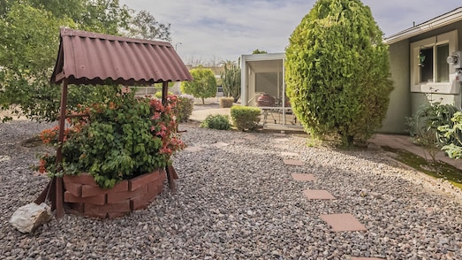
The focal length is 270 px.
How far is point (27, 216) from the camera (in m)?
2.346
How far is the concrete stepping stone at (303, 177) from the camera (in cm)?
393.4
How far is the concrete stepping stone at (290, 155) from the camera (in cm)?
520.5
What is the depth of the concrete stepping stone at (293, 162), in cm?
465.8
